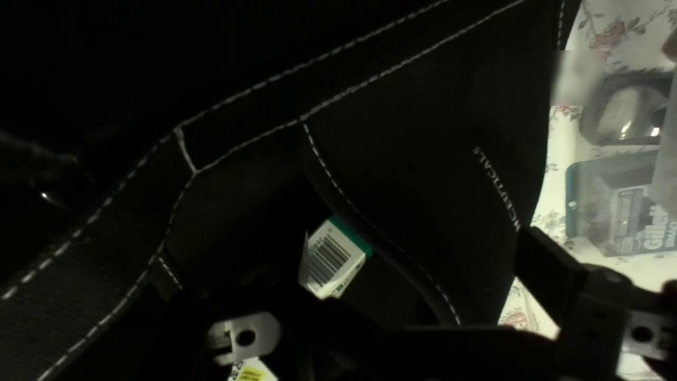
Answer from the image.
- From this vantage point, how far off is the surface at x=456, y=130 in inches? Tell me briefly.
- 7.9 inches, roughly.
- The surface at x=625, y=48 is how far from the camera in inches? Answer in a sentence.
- That's 11.6 inches.
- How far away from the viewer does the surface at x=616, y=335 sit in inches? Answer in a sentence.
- It's 3.4 inches away.
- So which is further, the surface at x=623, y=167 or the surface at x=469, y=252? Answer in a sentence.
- The surface at x=623, y=167 is farther.
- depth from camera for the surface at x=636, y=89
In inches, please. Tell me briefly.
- Roughly 12.1 inches from the viewpoint.
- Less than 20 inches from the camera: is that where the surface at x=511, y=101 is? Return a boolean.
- True
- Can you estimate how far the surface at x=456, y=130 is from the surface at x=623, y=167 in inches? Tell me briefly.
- roughly 9.6 inches
